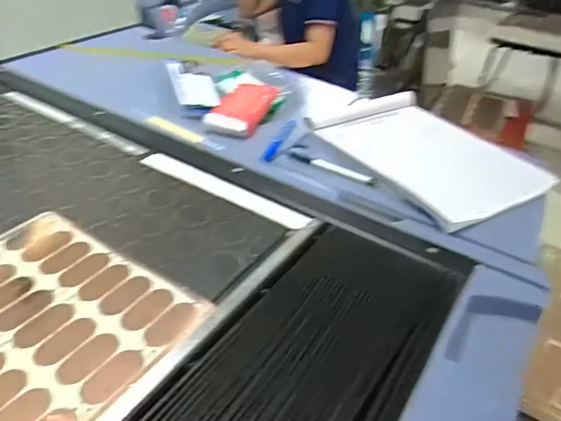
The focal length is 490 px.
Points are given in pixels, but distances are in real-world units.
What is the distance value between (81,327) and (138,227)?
15.0 centimetres

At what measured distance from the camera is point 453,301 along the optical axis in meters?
0.483

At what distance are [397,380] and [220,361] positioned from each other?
15.6 cm

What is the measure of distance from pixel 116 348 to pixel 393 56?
2.386 meters

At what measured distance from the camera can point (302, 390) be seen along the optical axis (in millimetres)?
409

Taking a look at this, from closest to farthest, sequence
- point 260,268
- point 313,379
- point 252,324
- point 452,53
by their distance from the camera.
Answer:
point 313,379, point 252,324, point 260,268, point 452,53

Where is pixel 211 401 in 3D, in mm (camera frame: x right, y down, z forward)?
(-55, 154, 396)

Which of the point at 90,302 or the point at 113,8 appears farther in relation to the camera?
the point at 113,8

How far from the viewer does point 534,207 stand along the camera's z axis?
630mm

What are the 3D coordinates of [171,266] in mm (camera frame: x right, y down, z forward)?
(-118, 61, 531)

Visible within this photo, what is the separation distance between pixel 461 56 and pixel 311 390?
2.550 m

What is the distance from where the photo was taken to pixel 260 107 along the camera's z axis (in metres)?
0.820

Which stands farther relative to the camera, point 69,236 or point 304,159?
point 304,159

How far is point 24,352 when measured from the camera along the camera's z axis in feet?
1.393

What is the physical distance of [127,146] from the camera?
2.370 feet

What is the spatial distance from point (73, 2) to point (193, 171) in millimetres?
945

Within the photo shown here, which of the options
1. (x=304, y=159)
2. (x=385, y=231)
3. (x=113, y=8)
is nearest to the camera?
(x=385, y=231)

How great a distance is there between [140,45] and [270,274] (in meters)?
0.847

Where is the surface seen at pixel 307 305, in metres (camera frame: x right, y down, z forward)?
(0.026, 0.093, 0.481)

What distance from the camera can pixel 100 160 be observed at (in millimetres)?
684

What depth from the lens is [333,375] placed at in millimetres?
422

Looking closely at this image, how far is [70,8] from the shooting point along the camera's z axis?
1.353 metres

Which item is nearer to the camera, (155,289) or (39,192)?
(155,289)
